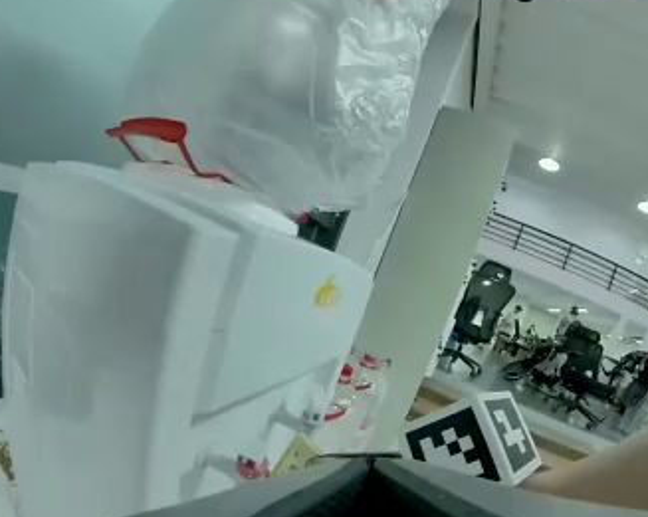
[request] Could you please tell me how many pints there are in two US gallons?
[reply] 16 US pints
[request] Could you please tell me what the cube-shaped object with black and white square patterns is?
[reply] It looks like a cube with printed visual tracking markers on its faces.
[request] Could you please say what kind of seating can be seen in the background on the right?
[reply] Black office chairs
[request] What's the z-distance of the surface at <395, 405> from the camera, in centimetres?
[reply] It's roughly 143 cm from the lens.
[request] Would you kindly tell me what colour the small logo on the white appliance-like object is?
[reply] The small logo is yellow.
